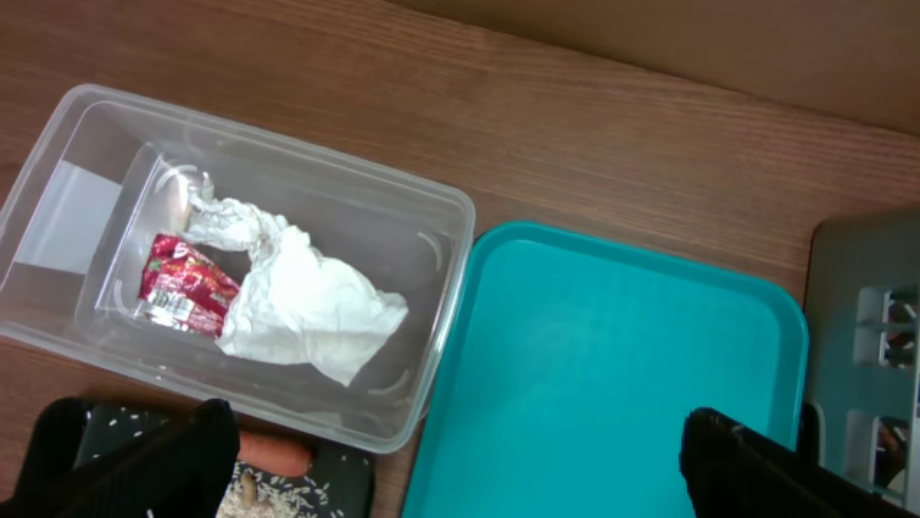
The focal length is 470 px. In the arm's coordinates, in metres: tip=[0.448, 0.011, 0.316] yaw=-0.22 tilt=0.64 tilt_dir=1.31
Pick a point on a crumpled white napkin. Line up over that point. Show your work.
Crumpled white napkin: pixel (311, 294)
Where the gripper would land: (446, 365)
Gap right in the picture ≈ -0.109 m
Gap up in the picture ≈ 0.056 m
Picture right, in the arm's axes = (cos(yaw), sin(yaw)) = (cos(-0.22), sin(-0.22)) = (0.976, -0.218)
Picture up, in the arm's axes = (-sin(yaw), cos(yaw)) = (0.218, 0.976)
Move = gap right × picture right + gap up × picture up = -0.109 × (0.976, -0.218) + 0.056 × (0.218, 0.976) = (-0.094, 0.078) m
New position = tip + move = (0.448, 0.011) + (-0.094, 0.078) = (0.354, 0.089) m
Length of the move = √((-0.094)² + 0.078²) = 0.122 m
Lined up before the move (within 0.02 m)? 0.122 ≥ 0.02, so no
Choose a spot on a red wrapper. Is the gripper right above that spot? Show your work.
Red wrapper: pixel (183, 282)
Where the gripper would land: (446, 365)
Gap right in the picture ≈ -0.215 m
Gap up in the picture ≈ 0.065 m
Picture right, in the arm's axes = (cos(yaw), sin(yaw)) = (cos(-0.22), sin(-0.22)) = (0.976, -0.218)
Picture up, in the arm's axes = (-sin(yaw), cos(yaw)) = (0.218, 0.976)
Move = gap right × picture right + gap up × picture up = -0.215 × (0.976, -0.218) + 0.065 × (0.218, 0.976) = (-0.196, 0.110) m
New position = tip + move = (0.448, 0.011) + (-0.196, 0.110) = (0.252, 0.121) m
Length of the move = √((-0.196)² + 0.110²) = 0.225 m
Lined up (within 0.02 m)? 0.225 ≥ 0.02, so no
